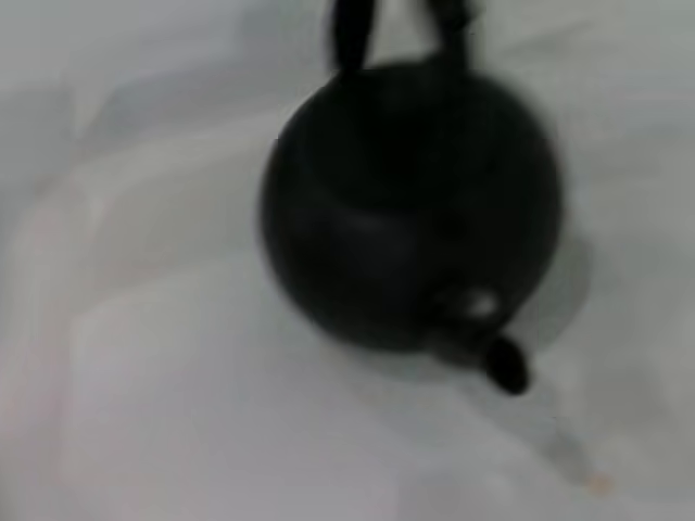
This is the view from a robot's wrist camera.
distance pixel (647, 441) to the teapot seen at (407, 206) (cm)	13.4
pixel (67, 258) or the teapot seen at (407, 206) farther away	pixel (67, 258)
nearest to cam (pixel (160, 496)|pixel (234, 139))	pixel (160, 496)
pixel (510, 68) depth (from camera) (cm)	37.7
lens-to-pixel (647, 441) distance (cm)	26.0
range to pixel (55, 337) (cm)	31.7
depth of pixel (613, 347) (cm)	28.2
